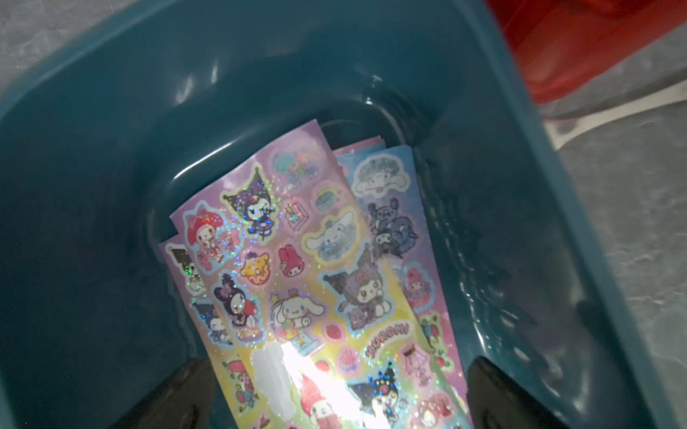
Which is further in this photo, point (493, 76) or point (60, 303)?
point (60, 303)

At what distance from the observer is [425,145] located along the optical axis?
11.4cm

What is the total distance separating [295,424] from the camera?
0.409 ft

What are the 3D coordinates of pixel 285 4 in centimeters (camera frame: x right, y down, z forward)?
(-1.7, -5.8, 8.0)

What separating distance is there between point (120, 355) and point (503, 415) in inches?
5.41

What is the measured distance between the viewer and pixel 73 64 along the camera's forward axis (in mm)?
77

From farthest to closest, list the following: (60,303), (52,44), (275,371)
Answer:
(52,44) → (275,371) → (60,303)

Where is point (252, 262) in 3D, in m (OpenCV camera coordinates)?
(-0.044, 0.021, 0.126)

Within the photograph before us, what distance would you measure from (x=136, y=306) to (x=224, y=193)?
6.0cm

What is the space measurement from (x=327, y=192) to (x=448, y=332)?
84 millimetres

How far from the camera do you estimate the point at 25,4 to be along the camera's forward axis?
149 millimetres

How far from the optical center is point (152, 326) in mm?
120

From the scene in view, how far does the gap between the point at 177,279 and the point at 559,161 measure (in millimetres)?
160

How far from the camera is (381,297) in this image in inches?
4.93

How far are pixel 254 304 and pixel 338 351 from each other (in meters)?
0.045

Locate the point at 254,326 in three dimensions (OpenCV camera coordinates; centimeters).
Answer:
(-4.3, 5.0, 12.7)

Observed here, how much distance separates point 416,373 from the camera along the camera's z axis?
4.91 inches

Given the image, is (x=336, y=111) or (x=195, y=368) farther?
(x=336, y=111)

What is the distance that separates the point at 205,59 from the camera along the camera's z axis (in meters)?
0.091

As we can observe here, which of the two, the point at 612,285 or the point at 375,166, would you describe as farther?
the point at 375,166

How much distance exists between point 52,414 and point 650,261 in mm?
242

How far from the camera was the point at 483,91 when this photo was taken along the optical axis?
0.072 meters

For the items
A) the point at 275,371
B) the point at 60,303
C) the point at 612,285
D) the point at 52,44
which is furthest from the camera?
the point at 52,44
